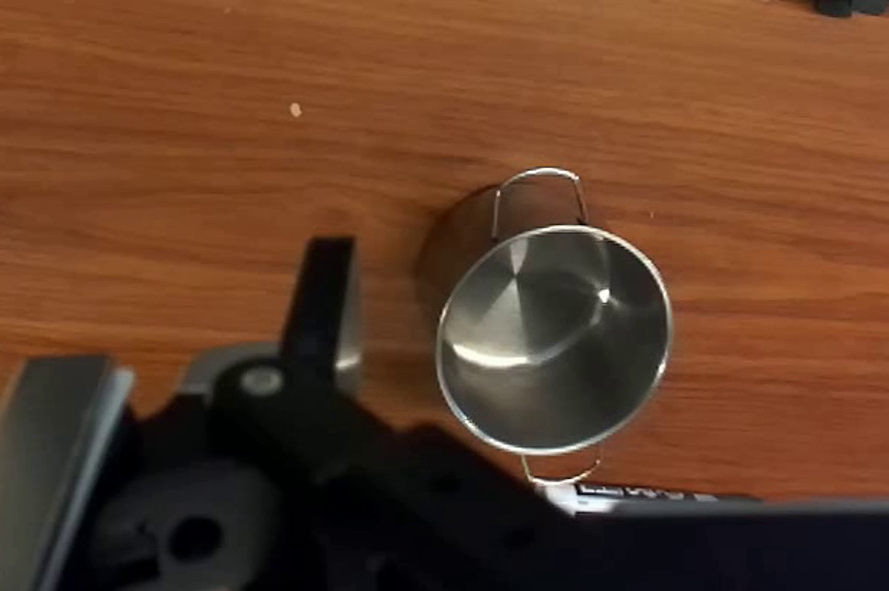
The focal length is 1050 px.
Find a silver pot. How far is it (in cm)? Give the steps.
Location: (552, 342)
Opposite edges: (445, 216), (625, 422)
Apparent size = √((625 - 445)² + (422 - 216)²) = 274 px
Real size ≈ 11.5 cm
Distance = focal length · real size / apparent size = 1050 · 11.5 / 274 = 44.1 cm
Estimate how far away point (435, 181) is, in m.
0.460
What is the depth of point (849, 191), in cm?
50.0
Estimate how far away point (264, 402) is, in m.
0.109
